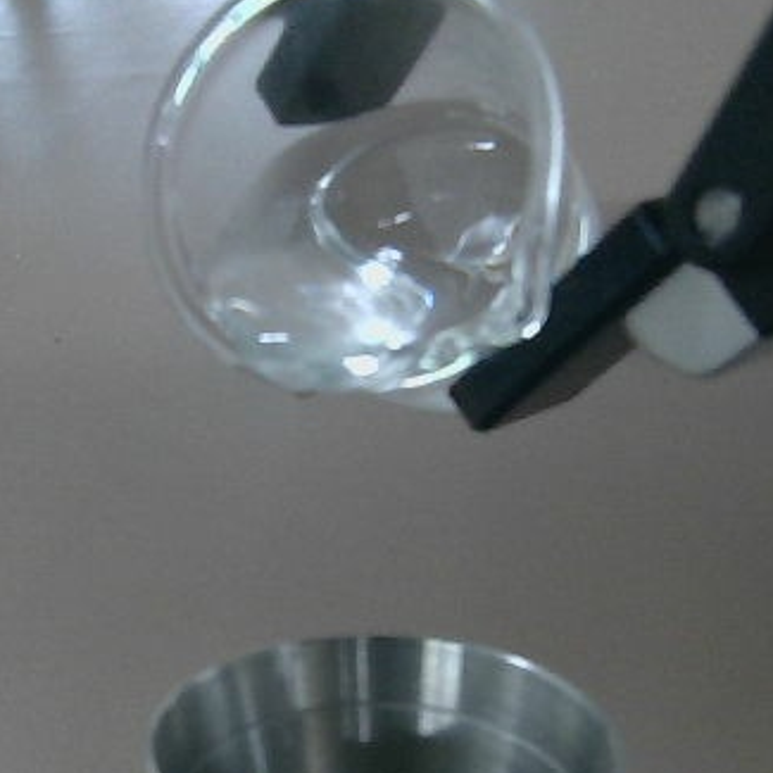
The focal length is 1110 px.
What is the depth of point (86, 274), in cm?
60.6
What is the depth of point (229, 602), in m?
0.399
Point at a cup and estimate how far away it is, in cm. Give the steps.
Position in the image: (369, 203)
Edges: (197, 332), (531, 34)
Size in pixels = √((531 − 197)² + (332 − 34)²) = 448 px
True size ≈ 5.6 cm
Distance = focal length × true size / size in pixels = 1110 × 5.6 / 448 = 13.9 cm
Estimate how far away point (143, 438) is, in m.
0.482
